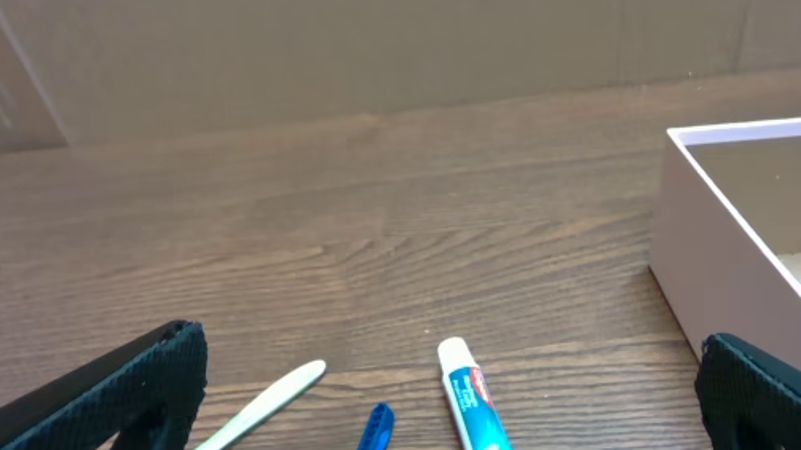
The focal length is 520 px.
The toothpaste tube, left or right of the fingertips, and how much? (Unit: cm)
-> 1.4 centimetres to the right
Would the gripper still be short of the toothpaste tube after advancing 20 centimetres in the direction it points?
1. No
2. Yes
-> 1.
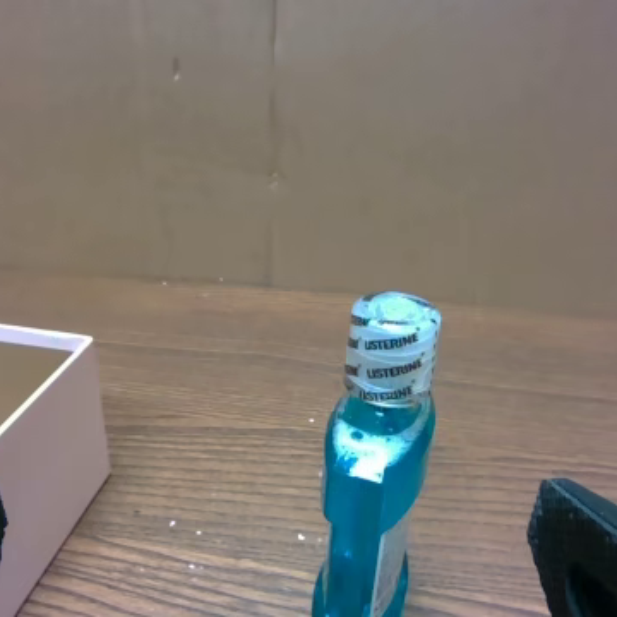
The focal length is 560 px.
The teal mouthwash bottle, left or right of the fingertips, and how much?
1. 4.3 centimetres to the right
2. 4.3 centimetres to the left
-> 1.
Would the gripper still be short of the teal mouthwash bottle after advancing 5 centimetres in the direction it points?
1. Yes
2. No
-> 1.
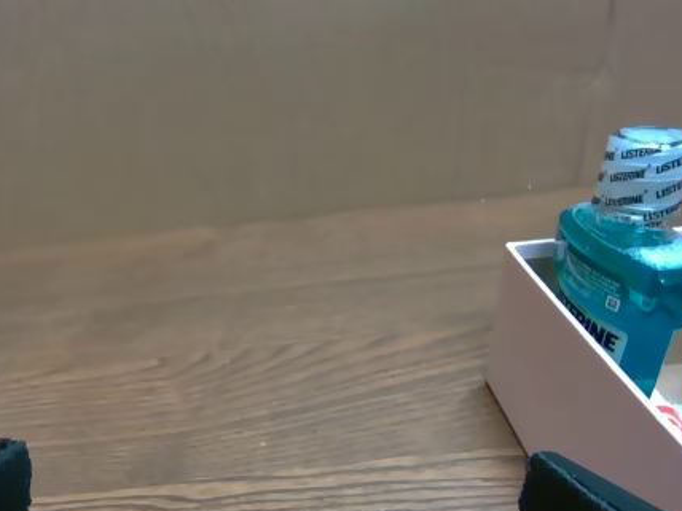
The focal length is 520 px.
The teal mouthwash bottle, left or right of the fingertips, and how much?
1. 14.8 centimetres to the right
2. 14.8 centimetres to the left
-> 1.
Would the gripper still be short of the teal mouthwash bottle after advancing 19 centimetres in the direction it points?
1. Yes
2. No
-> 2.
